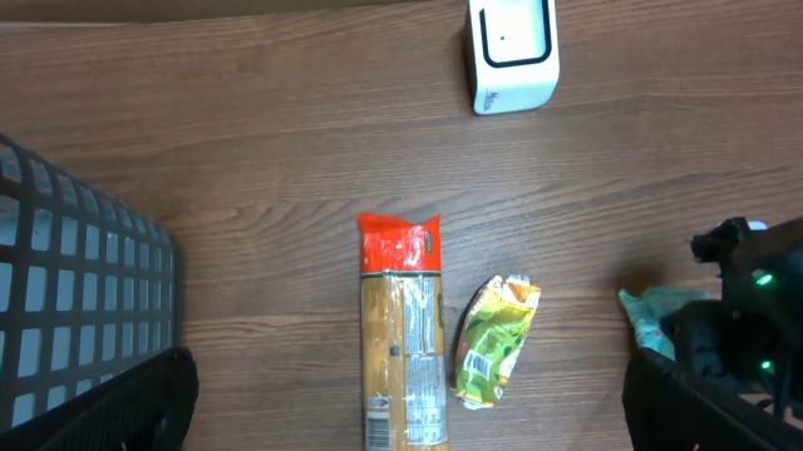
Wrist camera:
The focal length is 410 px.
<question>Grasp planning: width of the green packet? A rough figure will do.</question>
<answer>6cm</answer>
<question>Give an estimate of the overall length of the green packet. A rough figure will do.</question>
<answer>13cm</answer>
